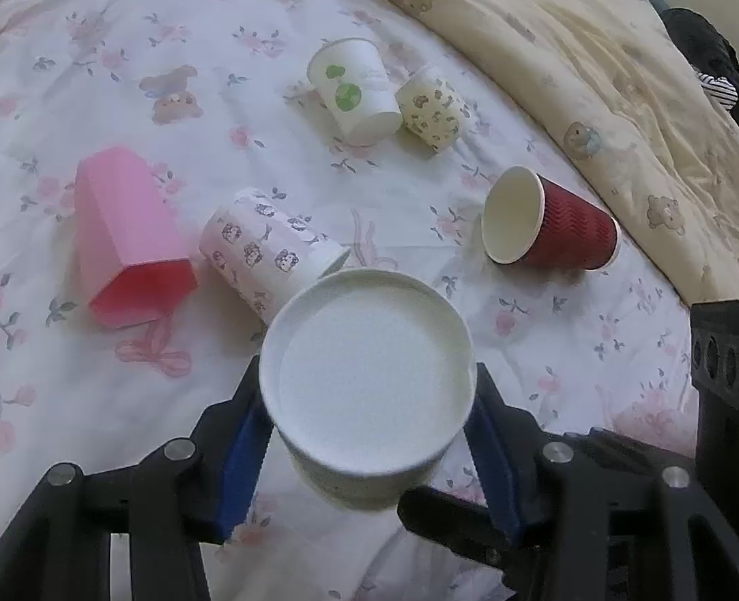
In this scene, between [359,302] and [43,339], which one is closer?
[359,302]

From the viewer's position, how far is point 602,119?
44.5 centimetres

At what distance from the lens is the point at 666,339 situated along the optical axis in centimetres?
40.7

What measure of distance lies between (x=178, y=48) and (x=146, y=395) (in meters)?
0.302

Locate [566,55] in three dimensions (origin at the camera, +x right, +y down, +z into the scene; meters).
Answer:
(0.305, -0.367, 0.511)

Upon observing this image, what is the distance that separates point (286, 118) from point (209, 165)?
0.088m

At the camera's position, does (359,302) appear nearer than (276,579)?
Yes

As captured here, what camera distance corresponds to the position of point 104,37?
26.9 centimetres

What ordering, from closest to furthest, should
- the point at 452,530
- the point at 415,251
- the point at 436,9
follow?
the point at 452,530 < the point at 415,251 < the point at 436,9

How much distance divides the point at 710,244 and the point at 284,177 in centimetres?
58.9

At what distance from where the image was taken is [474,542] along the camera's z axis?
11.2 centimetres

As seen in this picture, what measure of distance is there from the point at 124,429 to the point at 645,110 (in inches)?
31.10

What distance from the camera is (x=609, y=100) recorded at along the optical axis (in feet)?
1.729

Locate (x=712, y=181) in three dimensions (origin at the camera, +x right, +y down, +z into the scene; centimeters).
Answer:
(63.3, -20.1, 55.9)

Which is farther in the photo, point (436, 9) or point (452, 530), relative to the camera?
point (436, 9)

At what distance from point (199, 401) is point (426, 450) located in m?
0.178

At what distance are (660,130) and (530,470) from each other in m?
0.727

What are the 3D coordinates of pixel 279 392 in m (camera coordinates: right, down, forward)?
(-0.020, 0.021, 0.093)

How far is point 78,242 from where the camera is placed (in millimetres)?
192

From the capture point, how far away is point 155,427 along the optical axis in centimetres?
20.7

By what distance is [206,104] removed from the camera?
30.1cm

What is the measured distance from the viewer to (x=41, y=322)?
7.65 inches

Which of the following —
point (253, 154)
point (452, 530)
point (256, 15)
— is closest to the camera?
point (452, 530)
